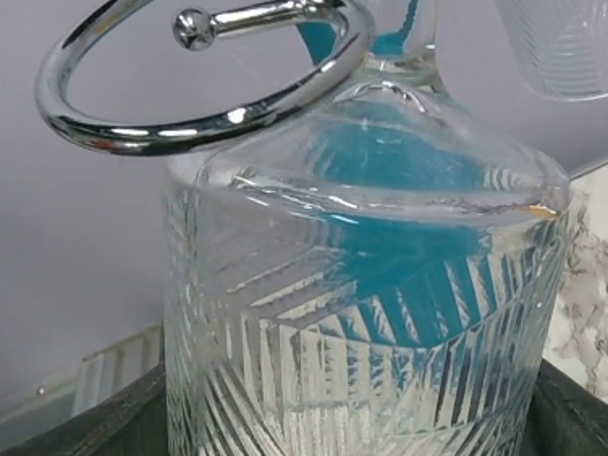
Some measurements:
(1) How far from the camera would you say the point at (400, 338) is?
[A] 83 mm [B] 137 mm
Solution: A
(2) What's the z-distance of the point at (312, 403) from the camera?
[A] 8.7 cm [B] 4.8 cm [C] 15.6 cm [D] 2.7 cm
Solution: A
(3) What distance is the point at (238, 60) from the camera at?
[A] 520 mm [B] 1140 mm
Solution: A
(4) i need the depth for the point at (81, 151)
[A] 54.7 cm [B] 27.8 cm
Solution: A
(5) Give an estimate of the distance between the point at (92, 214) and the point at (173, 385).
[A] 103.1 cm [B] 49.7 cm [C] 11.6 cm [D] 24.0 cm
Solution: B
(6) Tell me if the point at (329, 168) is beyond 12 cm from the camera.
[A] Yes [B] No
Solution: B
